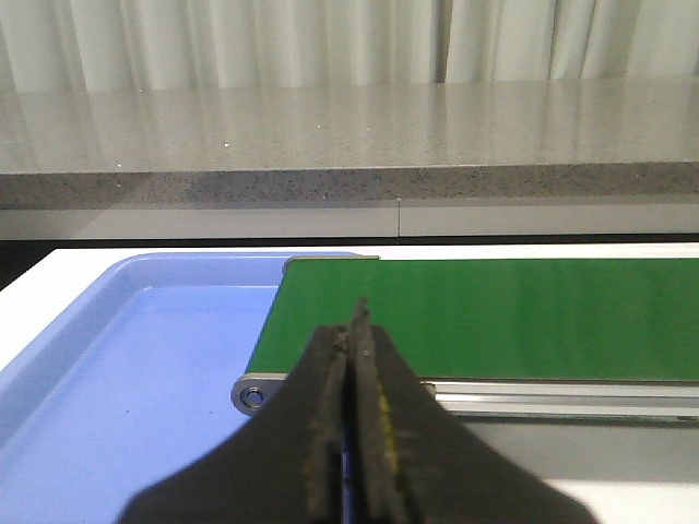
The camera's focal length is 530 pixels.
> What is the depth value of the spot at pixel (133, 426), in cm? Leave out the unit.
36.6
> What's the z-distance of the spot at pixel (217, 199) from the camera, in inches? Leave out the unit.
24.2
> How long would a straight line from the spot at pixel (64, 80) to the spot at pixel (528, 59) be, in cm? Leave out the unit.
98.2
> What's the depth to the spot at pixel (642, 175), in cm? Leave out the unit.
57.5
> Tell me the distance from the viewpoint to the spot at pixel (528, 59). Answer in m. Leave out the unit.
1.094
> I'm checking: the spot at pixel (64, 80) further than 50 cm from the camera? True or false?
true
